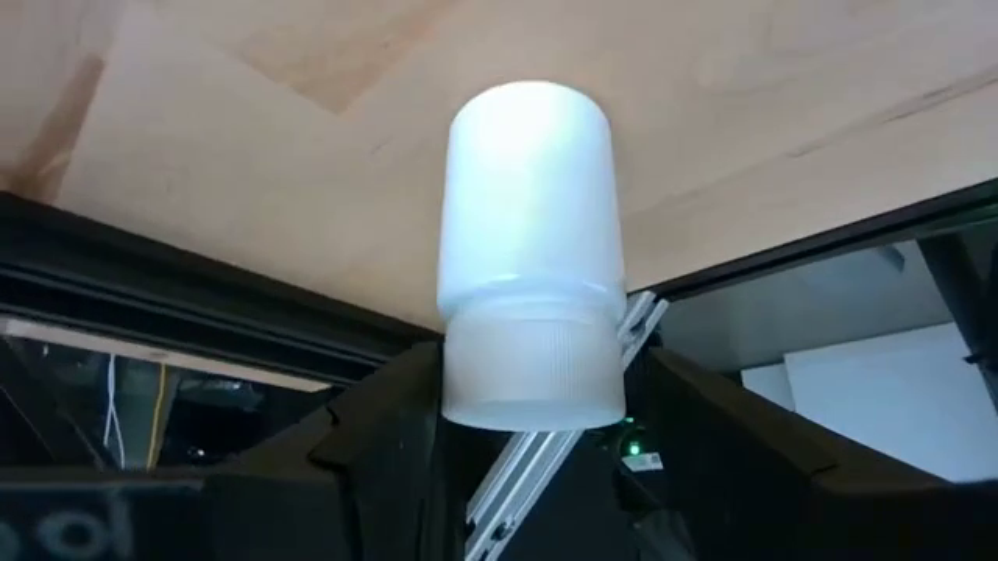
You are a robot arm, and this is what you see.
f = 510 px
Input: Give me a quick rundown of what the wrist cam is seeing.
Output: A white plastic bottle with a ribbed cap is between the dark gripper fingers, with the cap end toward the bottom of the frame. Behind it is a light wood surface with dark edging. Past the edges there's a metal rail, some cables and a small green light.
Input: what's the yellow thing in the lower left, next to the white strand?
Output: a yellow cable
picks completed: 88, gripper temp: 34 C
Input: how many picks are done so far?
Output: 88 picks have been completed.
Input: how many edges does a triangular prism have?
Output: A triangular prism has 9 edges.
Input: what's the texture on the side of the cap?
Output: fine vertical ridges
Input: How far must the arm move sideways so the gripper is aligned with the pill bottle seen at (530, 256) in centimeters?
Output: left by 0.5 cm
